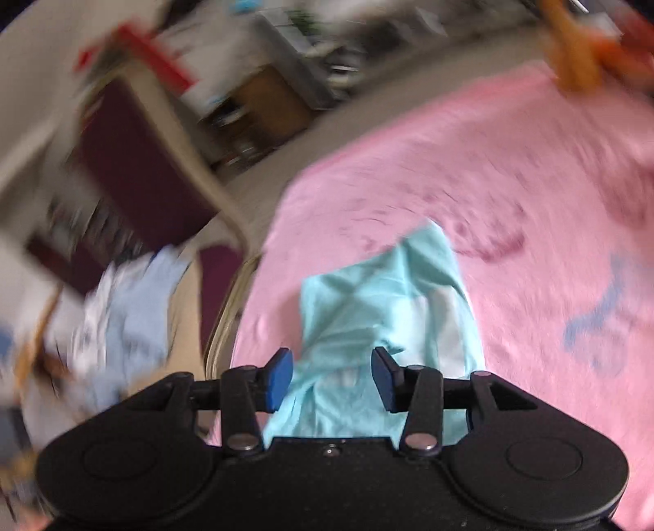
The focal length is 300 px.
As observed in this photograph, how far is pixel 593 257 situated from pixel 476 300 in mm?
122

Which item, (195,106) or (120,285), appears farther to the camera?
(195,106)

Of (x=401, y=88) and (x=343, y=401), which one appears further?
(x=401, y=88)

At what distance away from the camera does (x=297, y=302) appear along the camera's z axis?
0.40m

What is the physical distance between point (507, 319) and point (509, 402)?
180 millimetres

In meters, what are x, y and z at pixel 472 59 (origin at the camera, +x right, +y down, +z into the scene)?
(0.866, -1.392, 1.373)

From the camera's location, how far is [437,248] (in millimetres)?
297

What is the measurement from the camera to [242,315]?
1.531ft

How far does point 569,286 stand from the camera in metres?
0.20

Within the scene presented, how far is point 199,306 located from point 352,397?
1.047ft

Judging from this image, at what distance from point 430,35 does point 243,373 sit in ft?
7.52

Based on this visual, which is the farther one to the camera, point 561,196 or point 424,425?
point 561,196

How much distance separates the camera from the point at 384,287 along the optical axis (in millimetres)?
309

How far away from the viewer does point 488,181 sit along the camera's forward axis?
0.32 metres

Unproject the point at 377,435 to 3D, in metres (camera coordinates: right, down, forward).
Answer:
(0.036, 0.126, 0.229)

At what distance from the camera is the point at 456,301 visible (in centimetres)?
25.2

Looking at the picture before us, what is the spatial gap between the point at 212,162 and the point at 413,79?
9.344 feet

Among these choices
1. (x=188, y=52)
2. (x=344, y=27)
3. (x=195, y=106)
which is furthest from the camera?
(x=195, y=106)

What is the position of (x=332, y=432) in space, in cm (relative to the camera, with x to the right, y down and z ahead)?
(0.0, 13.6, 25.2)

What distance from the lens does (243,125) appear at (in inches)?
85.15

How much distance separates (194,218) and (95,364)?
0.36m

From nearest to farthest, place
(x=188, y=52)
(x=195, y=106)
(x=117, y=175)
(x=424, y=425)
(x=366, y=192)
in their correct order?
(x=424, y=425), (x=366, y=192), (x=117, y=175), (x=188, y=52), (x=195, y=106)

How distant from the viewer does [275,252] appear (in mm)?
513
